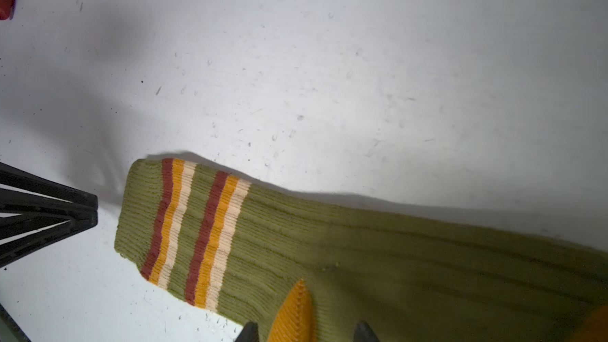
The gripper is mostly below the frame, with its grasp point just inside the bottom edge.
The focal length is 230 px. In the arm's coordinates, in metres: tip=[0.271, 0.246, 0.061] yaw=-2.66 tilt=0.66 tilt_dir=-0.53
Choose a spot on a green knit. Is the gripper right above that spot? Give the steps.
Green knit: at (472, 301)
Where the gripper would land: (329, 302)
Gap right in the picture ≈ 0.069 m
Gap up in the picture ≈ 0.007 m
Picture right, in the arm's axes = (cos(yaw), sin(yaw)) = (cos(-2.66), sin(-2.66)) = (-0.886, -0.463)
Picture up, in the arm's axes = (-sin(yaw), cos(yaw)) = (0.463, -0.886)
Move = gap right * picture right + gap up * picture up = 0.069 * (-0.886, -0.463) + 0.007 * (0.463, -0.886) = (-0.058, -0.038) m
Target = tip + move = (0.271, 0.246) + (-0.058, -0.038) = (0.213, 0.208) m
Length of the move = sqrt((-0.058)^2 + (-0.038)^2) = 0.069 m
Lined up (within 0.02 m)? 0.069 >= 0.02, so no
